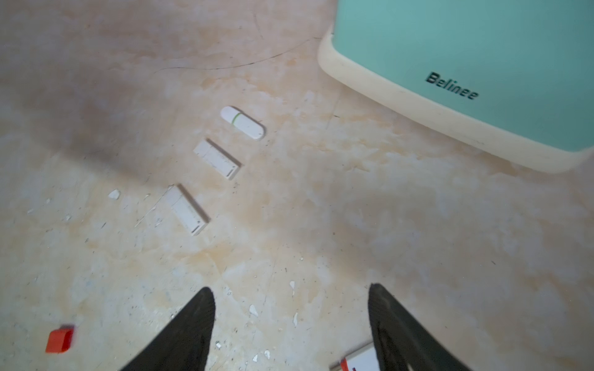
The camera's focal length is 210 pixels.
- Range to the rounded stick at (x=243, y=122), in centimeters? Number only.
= 25.1
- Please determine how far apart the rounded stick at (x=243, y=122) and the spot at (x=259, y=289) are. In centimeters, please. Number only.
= 17.4
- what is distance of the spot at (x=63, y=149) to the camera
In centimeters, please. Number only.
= 25.9
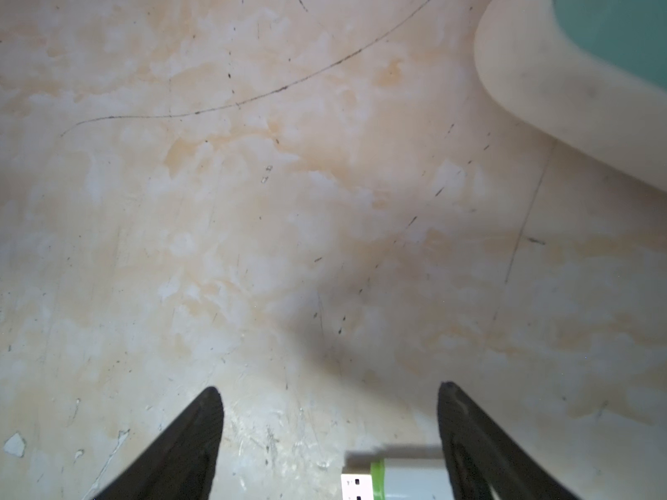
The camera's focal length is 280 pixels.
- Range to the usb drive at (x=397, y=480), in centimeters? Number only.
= 11.6
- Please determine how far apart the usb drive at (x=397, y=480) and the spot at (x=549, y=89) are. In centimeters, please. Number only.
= 14.7
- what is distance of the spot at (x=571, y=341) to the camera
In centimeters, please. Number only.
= 11.4
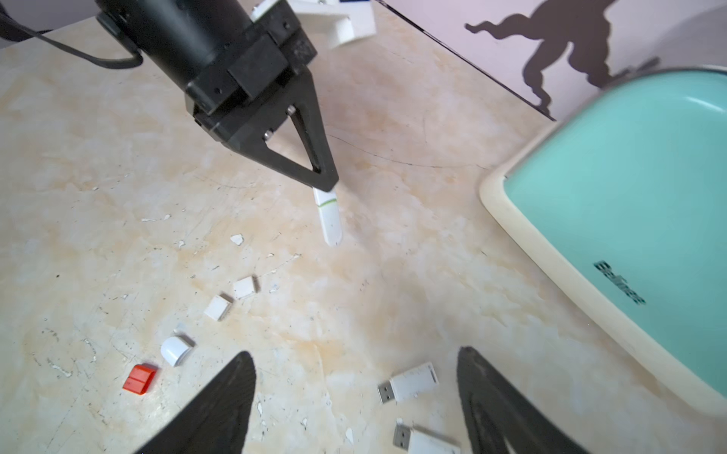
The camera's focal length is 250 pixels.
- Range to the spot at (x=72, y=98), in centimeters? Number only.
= 32.8
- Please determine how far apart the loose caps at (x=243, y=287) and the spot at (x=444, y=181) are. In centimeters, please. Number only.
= 25.9
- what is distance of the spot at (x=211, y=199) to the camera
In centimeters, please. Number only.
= 28.7
